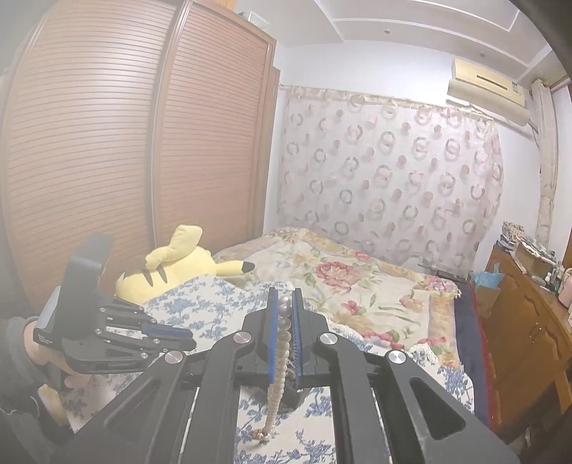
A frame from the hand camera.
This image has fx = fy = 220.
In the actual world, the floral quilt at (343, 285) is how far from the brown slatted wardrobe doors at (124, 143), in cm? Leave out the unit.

120

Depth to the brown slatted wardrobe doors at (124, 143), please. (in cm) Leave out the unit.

63

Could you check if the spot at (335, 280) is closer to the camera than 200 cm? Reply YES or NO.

YES

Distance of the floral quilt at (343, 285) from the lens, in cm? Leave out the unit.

108

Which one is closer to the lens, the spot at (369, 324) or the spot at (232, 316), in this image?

spot at (232, 316)

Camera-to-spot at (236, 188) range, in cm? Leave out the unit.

127

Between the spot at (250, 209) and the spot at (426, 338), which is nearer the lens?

spot at (426, 338)

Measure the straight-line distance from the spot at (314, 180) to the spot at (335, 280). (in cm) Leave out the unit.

133

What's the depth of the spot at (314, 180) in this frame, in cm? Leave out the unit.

216

